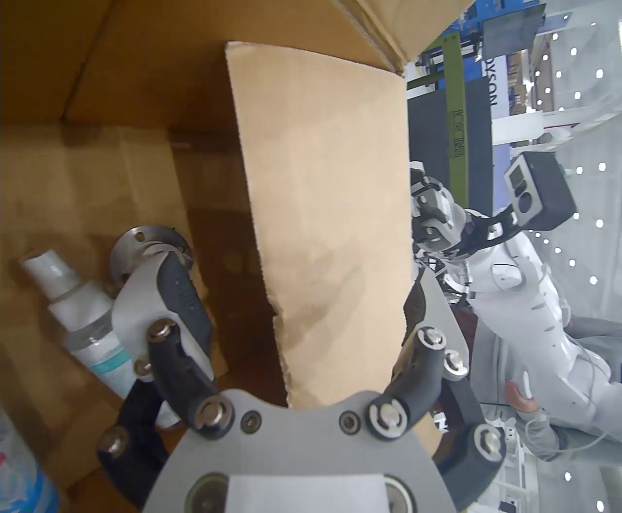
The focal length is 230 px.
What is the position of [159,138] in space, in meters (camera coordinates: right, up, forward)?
(-0.109, 0.092, 0.171)

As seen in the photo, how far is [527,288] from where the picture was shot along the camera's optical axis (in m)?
0.305

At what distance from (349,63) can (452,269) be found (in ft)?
0.938

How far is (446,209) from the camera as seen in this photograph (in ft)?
0.830

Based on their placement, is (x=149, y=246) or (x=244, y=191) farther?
(x=244, y=191)

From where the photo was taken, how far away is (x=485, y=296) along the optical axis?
338mm

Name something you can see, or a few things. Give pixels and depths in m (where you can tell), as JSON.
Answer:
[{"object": "metal flange", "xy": [145, 242], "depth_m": 0.160}, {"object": "spray bottle", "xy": [78, 311], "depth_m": 0.110}, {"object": "blue-labelled bottle", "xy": [19, 465]}]

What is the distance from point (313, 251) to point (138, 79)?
0.406ft

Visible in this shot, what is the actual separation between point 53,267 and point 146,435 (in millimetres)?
90

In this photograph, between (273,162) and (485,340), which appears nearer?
(273,162)

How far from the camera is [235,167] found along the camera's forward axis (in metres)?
0.223

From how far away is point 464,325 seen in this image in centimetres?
76.8

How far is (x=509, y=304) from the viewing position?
324mm

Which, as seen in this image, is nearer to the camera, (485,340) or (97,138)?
(97,138)

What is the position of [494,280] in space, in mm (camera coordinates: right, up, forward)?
(260, -29, 302)

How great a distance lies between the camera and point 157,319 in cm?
8.0

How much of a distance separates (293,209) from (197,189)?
0.388 ft

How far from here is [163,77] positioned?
11.0 centimetres
